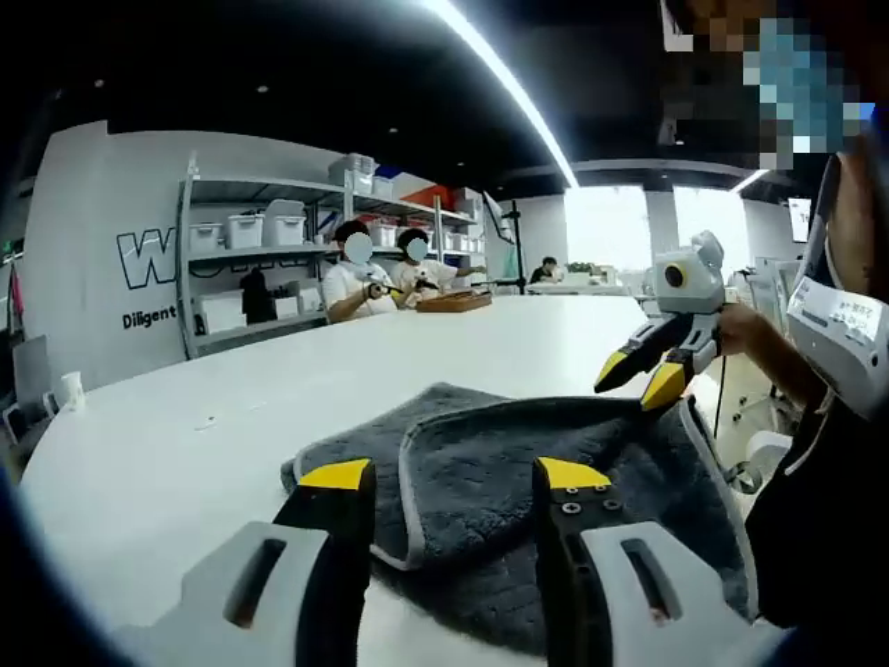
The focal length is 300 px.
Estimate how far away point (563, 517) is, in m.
0.064
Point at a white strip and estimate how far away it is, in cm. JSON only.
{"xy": [507, 82], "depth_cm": 183.1}
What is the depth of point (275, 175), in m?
2.371
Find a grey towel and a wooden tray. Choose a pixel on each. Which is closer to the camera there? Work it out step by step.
Grey towel: pixel (452, 452), depth ~ 22.1 cm
Wooden tray: pixel (459, 302), depth ~ 131.3 cm
Compare the depths: 22.1 < 131.3
Closer: grey towel
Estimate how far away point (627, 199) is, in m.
4.740
